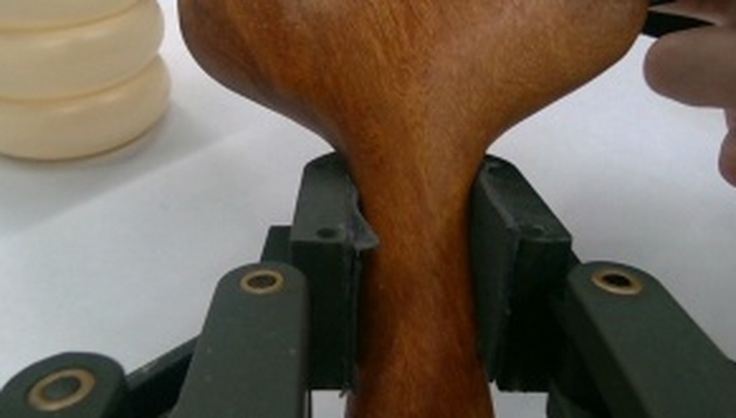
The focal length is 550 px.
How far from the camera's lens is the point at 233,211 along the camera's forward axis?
0.246 m

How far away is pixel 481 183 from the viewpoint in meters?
0.090

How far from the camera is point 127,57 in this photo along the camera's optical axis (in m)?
0.243

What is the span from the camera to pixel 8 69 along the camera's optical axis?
222 mm

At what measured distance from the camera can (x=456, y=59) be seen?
90 mm

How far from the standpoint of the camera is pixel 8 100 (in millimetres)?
236

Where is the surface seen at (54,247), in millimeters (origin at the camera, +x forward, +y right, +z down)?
(218, -127, 15)

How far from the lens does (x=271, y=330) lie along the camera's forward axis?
0.207ft

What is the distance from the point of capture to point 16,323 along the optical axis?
0.620 ft

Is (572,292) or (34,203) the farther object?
(34,203)

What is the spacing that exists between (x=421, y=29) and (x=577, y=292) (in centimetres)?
4.7

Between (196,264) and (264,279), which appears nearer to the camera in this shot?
(264,279)

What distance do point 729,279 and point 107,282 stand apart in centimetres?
25.8

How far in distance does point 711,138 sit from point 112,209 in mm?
337

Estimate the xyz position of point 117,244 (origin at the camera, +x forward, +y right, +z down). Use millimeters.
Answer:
(222, -103, 15)

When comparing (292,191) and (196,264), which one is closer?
(196,264)

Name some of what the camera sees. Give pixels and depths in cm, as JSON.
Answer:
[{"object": "cream holder", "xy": [34, 26], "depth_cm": 21.6}]

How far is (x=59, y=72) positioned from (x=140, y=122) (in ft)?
0.154
